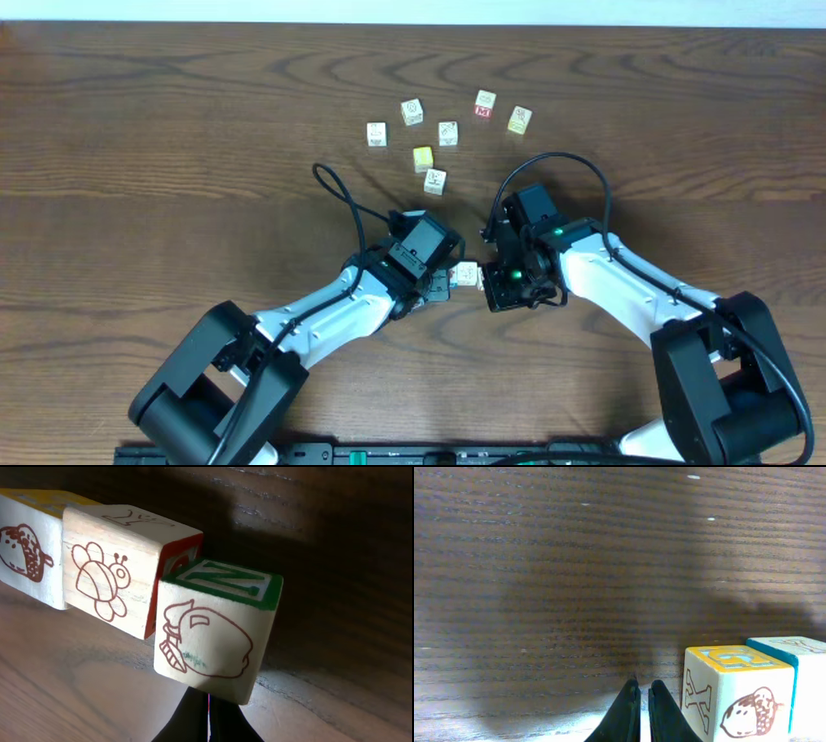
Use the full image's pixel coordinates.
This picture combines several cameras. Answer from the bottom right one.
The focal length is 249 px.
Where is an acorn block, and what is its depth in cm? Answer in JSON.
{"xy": [734, 697], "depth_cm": 8.0}
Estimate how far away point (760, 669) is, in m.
0.08
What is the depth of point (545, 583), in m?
0.09
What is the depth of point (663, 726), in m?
0.06
